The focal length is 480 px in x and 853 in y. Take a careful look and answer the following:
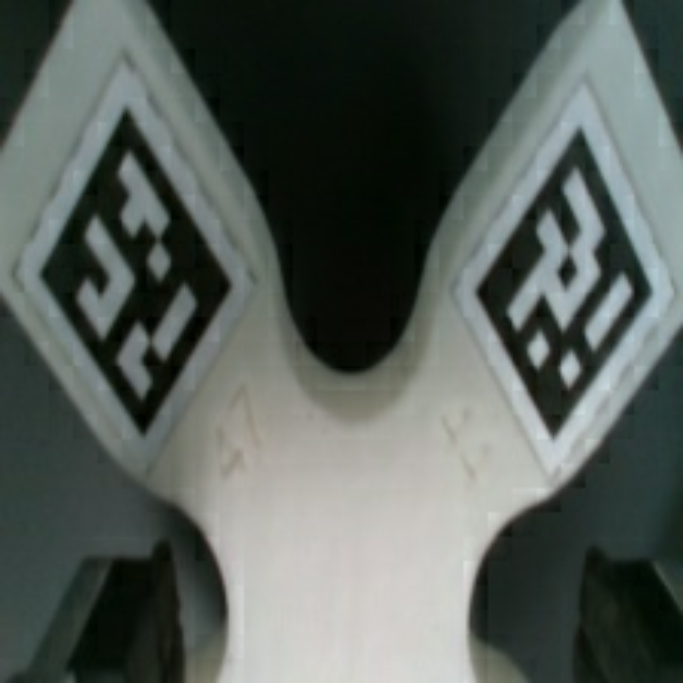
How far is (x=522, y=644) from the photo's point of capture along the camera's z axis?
0.130m

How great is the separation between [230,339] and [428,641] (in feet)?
0.145

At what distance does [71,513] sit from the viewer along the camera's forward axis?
0.386 feet

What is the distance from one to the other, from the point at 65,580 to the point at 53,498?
1.3 cm

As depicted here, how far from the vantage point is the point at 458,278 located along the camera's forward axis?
7.4 cm

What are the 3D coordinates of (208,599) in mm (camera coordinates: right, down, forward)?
(-35, 38, 122)

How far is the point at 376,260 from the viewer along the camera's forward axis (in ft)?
0.365

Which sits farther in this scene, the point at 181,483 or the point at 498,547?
the point at 498,547

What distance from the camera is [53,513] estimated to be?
11.7cm

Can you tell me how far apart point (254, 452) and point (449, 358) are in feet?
0.105

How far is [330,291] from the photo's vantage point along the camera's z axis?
112 mm

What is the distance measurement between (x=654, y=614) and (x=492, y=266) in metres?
0.037

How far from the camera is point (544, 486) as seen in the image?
7.9 centimetres

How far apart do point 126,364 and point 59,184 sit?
1.7 cm

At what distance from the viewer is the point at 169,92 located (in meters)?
0.068

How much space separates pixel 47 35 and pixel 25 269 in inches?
1.83

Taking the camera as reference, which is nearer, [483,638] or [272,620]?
[272,620]

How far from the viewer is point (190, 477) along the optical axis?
0.251 ft

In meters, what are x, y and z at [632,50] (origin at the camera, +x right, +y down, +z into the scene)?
(0.041, -0.023, 0.069)

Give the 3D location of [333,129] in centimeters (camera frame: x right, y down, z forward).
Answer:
(-0.3, -2.6, 10.6)

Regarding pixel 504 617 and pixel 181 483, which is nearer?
pixel 181 483
